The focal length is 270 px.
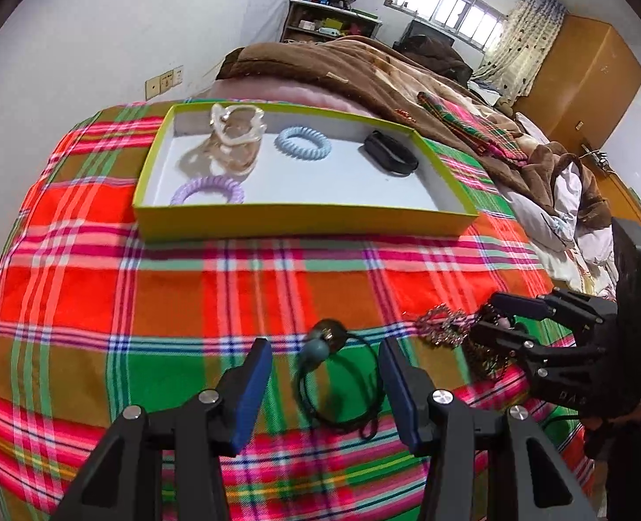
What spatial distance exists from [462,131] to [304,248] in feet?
2.08

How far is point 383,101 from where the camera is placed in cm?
48.4

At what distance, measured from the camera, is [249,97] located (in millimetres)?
405

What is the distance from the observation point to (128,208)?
0.16 metres

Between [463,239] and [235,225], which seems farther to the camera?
[463,239]

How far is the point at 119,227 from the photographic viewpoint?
148 mm

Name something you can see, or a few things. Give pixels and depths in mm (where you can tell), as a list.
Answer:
- black cord necklace [339, 381]
- black band [392, 153]
- blue coil tie [303, 142]
- plaid cloth [108, 289]: 123 mm
- purple coil tie [208, 190]

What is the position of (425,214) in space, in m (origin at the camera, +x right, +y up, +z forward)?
(0.080, 0.036, 0.197)

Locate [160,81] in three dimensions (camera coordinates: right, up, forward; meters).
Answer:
(-0.657, 0.751, 0.793)

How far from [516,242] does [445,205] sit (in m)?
0.13

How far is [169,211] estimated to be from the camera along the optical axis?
0.13 m

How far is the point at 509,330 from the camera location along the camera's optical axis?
0.15 m

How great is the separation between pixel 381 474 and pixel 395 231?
172mm

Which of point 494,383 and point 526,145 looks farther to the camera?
point 526,145

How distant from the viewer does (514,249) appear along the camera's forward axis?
0.27 metres

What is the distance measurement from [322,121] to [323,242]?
15.7 cm

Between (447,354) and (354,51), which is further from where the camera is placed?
(354,51)

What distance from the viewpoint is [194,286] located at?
144 millimetres
